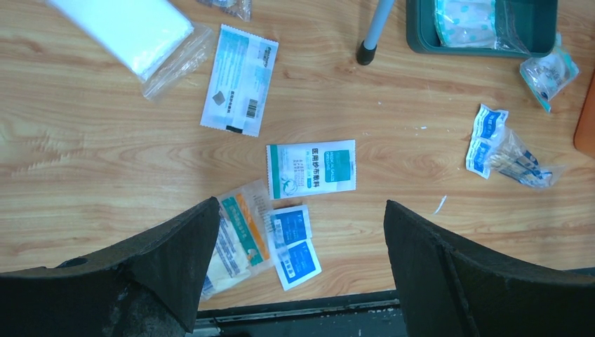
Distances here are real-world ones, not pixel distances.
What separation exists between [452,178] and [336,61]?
0.720 feet

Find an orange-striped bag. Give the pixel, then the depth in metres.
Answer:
(236, 232), 0.321 metres

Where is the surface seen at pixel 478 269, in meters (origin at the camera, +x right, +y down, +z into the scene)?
(0.042, 0.023, 0.071)

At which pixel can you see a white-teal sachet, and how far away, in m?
(238, 78), 0.310 m

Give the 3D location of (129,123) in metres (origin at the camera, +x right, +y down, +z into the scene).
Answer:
(-0.165, -0.045, 0.287)

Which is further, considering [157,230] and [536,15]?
[536,15]

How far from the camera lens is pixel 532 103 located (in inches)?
16.99

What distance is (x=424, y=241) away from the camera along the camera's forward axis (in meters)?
0.100

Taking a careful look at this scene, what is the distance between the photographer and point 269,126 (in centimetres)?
32.6

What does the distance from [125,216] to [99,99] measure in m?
0.113

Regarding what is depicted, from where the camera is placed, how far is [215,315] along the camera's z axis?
13.14 inches

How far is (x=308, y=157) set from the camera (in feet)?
1.114

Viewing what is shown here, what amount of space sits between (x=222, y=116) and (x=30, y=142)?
16.8cm

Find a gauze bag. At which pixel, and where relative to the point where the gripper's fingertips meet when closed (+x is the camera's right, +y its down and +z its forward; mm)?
(133, 31), offset (-147, -139, 113)

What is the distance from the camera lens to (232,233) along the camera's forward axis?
320 mm

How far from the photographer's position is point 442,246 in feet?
0.294

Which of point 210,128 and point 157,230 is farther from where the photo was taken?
point 210,128

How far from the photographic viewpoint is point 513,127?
1.397 feet

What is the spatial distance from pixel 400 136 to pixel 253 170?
184mm

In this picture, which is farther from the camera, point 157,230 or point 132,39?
point 132,39
